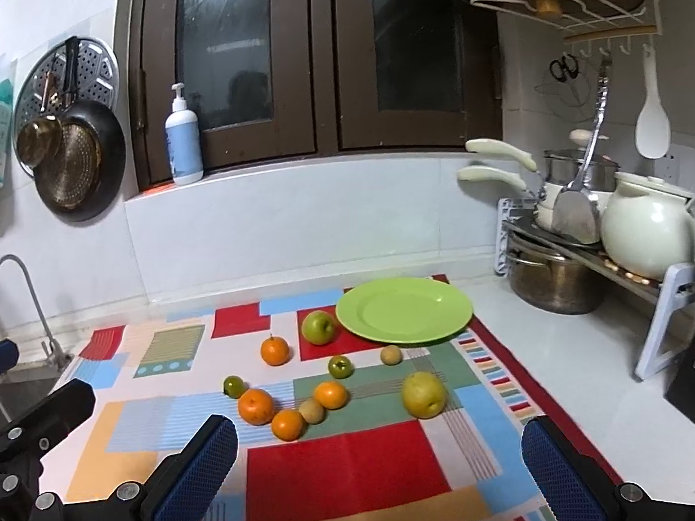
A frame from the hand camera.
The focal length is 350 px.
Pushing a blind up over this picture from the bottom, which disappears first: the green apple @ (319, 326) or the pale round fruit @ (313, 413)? The pale round fruit
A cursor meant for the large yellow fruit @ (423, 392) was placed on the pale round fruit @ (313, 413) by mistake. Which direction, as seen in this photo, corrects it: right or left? Right
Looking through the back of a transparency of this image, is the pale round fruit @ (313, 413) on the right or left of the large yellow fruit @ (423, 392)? Right
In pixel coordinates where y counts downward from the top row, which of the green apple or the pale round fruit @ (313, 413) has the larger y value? The pale round fruit
